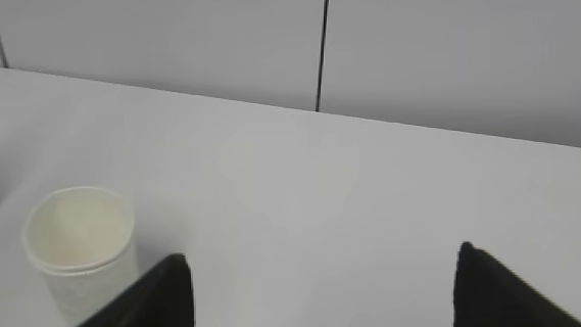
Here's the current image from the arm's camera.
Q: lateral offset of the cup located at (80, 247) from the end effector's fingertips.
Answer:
left: 6.8 in
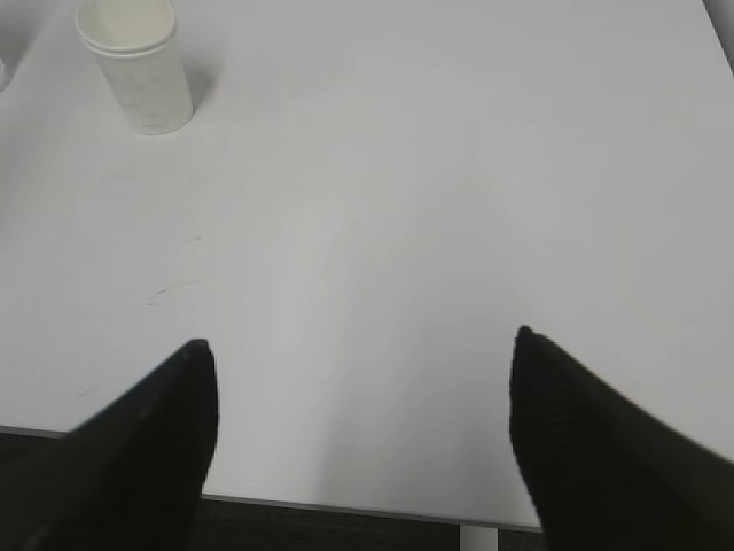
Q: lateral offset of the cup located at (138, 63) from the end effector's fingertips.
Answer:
left: 5.8 in
